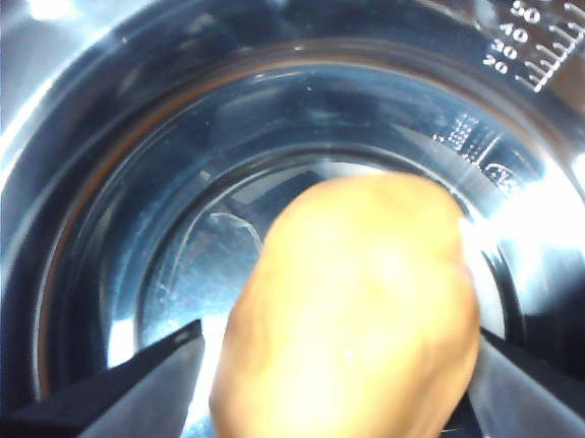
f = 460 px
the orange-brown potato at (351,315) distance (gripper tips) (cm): 4.1
